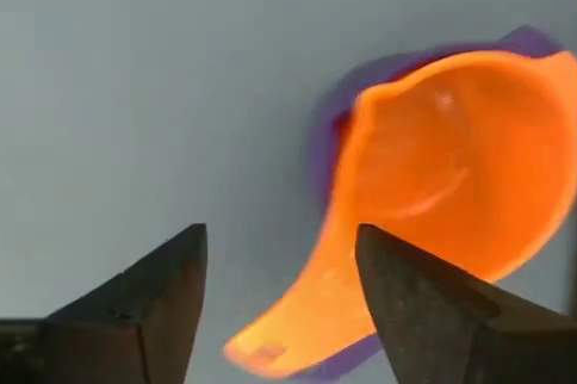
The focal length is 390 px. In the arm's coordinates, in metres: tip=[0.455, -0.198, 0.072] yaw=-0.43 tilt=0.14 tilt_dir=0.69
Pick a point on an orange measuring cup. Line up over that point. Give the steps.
Orange measuring cup: at (459, 169)
Going straight down, the gripper lands at: (261, 180)
Offset right in the image ~ 0.086 m
Offset up in the image ~ 0.006 m
Image right, in the arm's axes = (cos(yaw), sin(yaw)) = (cos(-0.43), sin(-0.43)) = (0.909, -0.417)
Image up, in the arm's axes = (-sin(yaw), cos(yaw)) = (0.417, 0.909)
Move = offset right * image right + offset up * image up = 0.086 * (0.909, -0.417) + 0.006 * (0.417, 0.909) = (0.081, -0.030) m
Target = tip + move = (0.455, -0.198) + (0.081, -0.030) = (0.536, -0.228) m
Distance to move = sqrt(0.081**2 + (-0.030)**2) = 0.086 m
Lined up already (within 0.02 m)? 0.086 >= 0.02, so no
